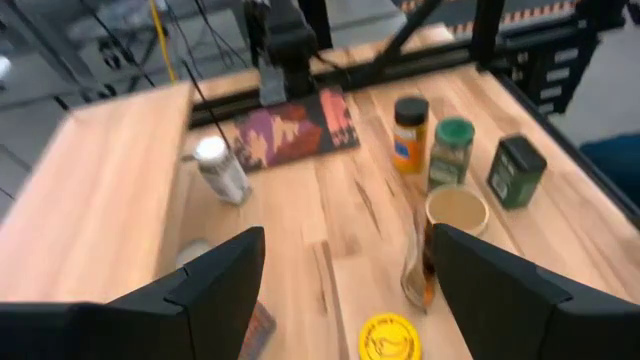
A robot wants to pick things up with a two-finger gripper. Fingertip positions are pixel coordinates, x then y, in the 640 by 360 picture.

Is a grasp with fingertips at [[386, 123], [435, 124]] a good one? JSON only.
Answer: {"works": true}

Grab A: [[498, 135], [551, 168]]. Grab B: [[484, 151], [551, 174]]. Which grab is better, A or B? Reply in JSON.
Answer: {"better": "B", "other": "slips"}

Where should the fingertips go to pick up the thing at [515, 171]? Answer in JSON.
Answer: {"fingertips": [[484, 150], [552, 187]]}

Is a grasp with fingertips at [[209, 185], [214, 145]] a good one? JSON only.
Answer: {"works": true}

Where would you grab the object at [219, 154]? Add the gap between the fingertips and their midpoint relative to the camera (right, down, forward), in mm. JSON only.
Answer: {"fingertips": [[193, 175], [239, 151]], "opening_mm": 72, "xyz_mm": [-150, -29, 461]}

